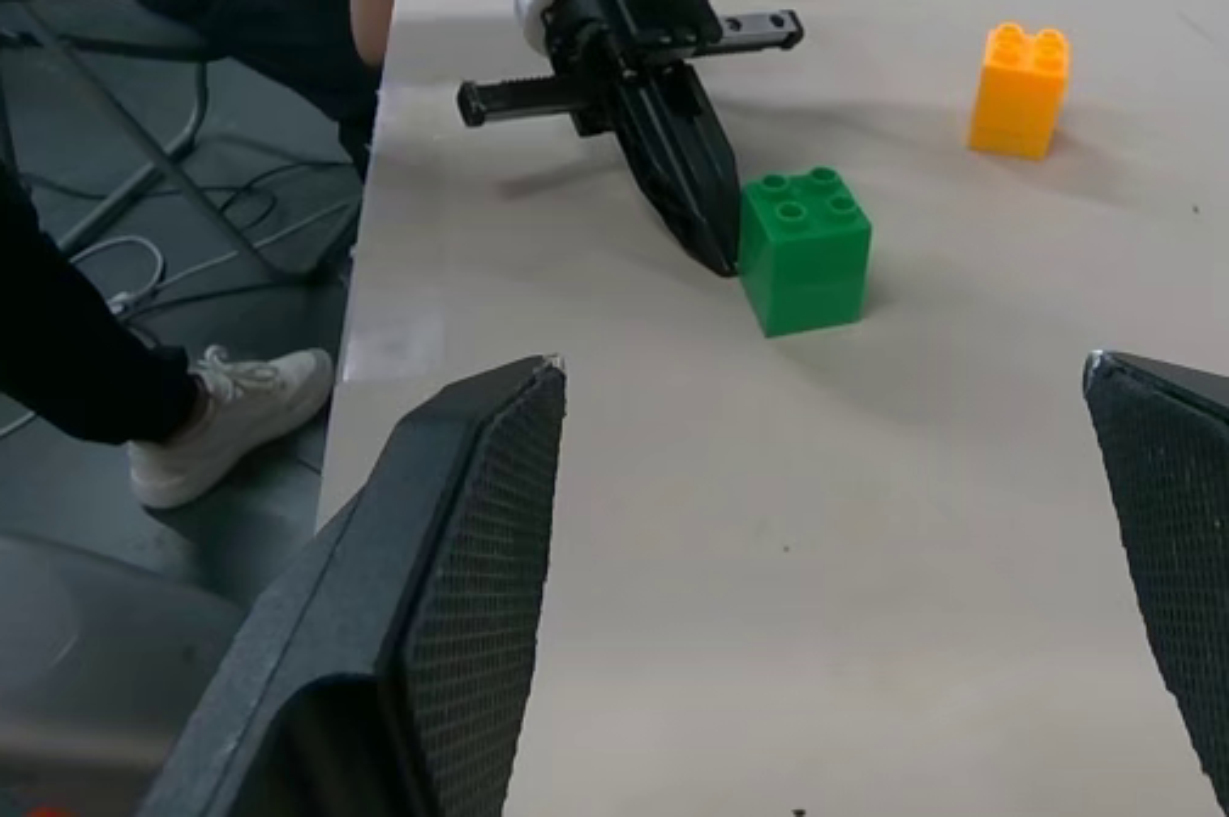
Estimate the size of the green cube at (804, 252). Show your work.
Physical span ≈ 4.8 cm
Opposite edges: (793, 172), (816, 329)
Apparent span = √((816 − 793)² + (329 − 172)²) = 159 px
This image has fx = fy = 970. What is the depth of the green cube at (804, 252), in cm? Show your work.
Distance = focal length × physical span ÷ apparent span = 970 × 4.8 ÷ 159 = 29.3 cm
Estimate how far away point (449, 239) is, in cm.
32.3
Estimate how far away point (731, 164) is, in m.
0.323
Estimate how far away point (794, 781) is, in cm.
18.9
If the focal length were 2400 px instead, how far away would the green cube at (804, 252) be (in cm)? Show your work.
Distance = focal length × physical span ÷ apparent span = 2400 × 4.8 ÷ 159 = 72.5 cm
